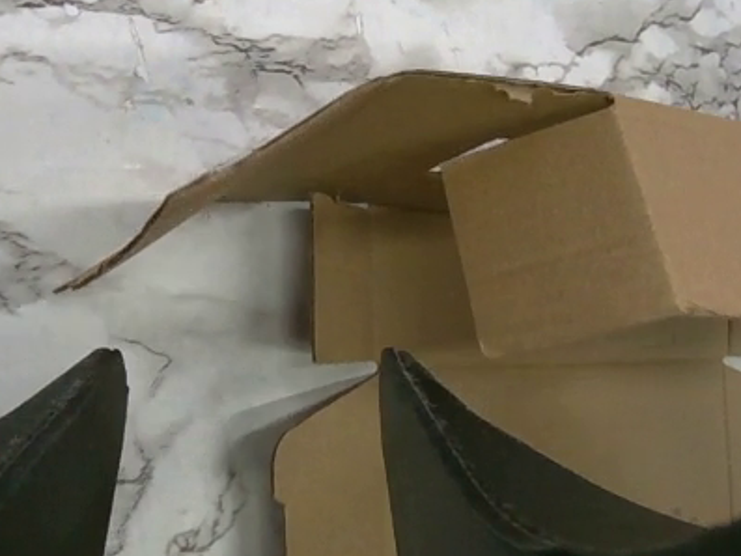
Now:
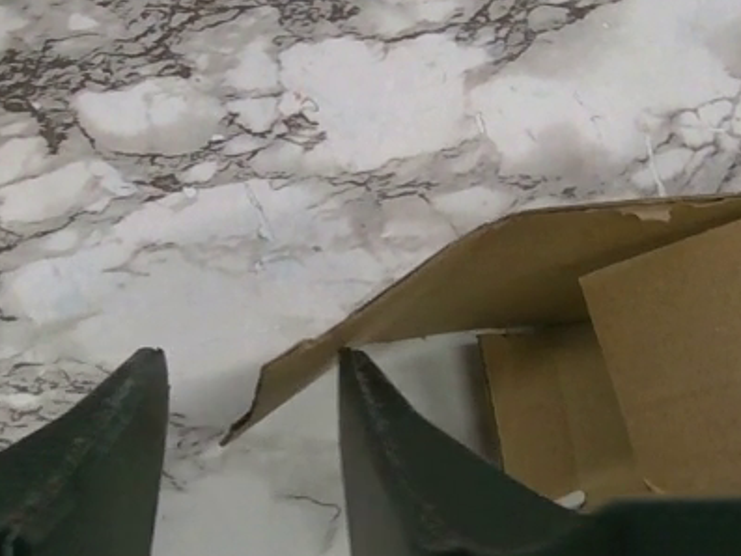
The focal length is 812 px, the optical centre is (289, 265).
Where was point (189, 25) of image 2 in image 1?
out of view
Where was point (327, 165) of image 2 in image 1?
[213, 22]
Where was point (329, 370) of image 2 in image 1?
[182, 222]
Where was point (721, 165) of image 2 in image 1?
hidden
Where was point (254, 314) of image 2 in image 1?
[117, 151]
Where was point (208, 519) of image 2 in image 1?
[36, 347]
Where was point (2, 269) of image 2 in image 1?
out of view
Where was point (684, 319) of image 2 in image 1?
[541, 207]
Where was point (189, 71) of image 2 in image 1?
out of view
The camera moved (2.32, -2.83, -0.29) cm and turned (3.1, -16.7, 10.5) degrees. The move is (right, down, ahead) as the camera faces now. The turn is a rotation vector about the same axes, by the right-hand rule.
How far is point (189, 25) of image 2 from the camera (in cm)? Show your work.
In image 1: out of view, so can't triangulate
Estimated depth ≈ 23.1 cm
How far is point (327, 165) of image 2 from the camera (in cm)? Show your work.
In image 1: (213, 22)
Lens distortion: small
Without the rotation = (213, 22) rotated by (-3.1, 16.7, -10.5) degrees = (411, 64)
Parallax in y = 64 - 165 = -101 px
Pixels from centre = 64 - 265 = -201 px
Depth = (focal length · move down - pixels from centre · move ahead) / parallax = (812 · (-2.83) - (-201) · (-0.29)) / (-101) = (-2297.96 - 58.29) / (-101) = -2356.25 / (-101) = 23.3 cm
